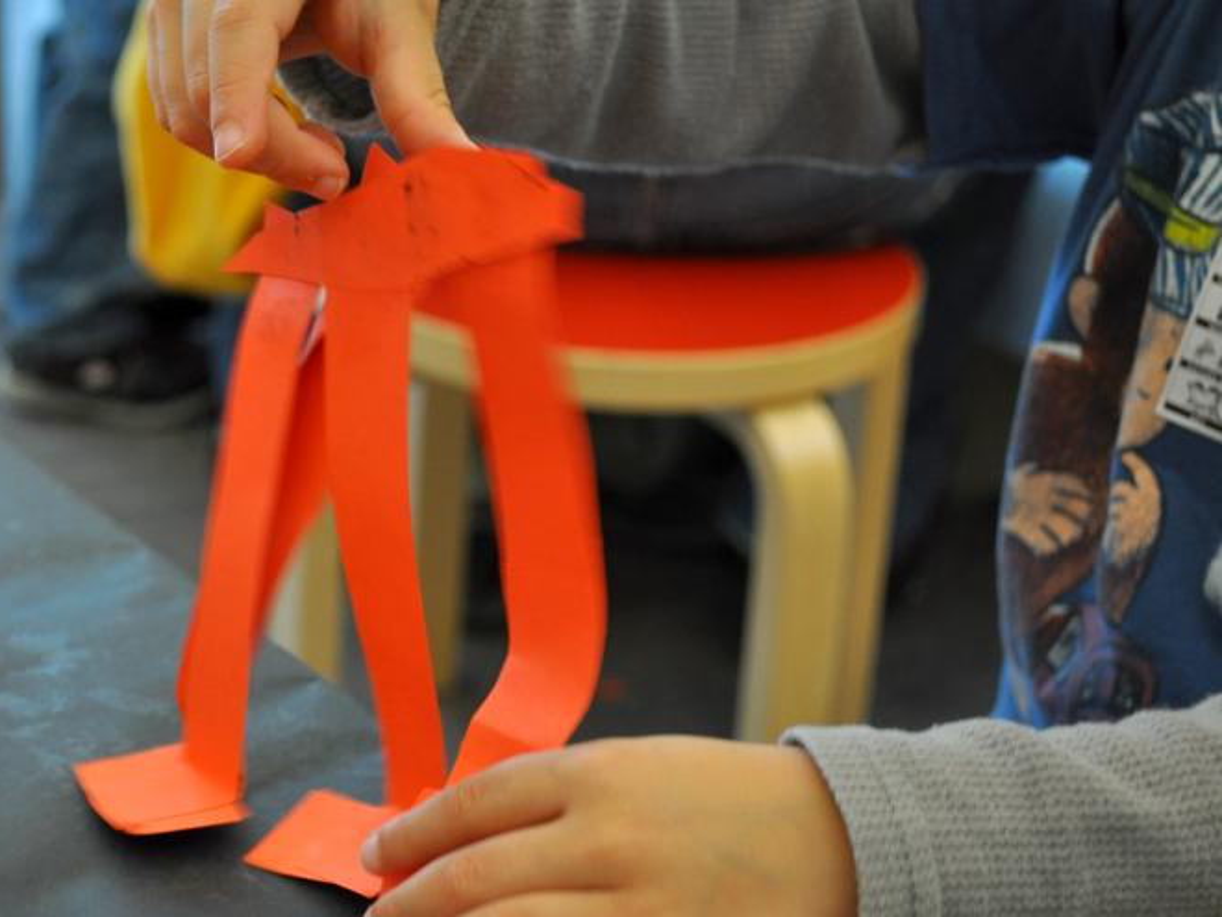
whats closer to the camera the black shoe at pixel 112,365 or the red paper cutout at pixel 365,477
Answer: red paper cutout
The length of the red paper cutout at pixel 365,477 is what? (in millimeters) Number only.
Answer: 182
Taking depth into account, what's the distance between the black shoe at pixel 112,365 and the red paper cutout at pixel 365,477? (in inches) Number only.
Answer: 47.4
